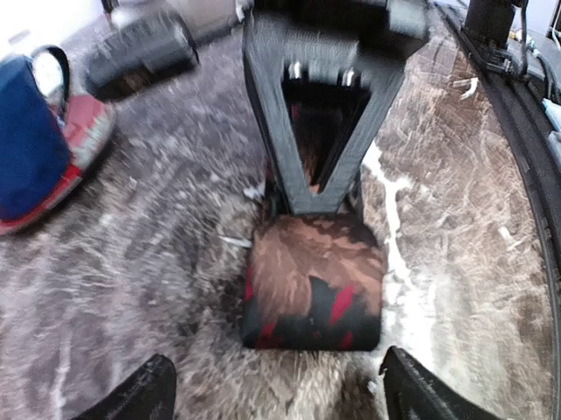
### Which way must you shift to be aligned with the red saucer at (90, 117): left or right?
Left.

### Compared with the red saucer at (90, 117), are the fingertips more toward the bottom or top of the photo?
Bottom.

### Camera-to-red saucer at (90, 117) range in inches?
8.4 inches.

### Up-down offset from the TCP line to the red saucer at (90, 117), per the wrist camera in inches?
2.9 inches up.

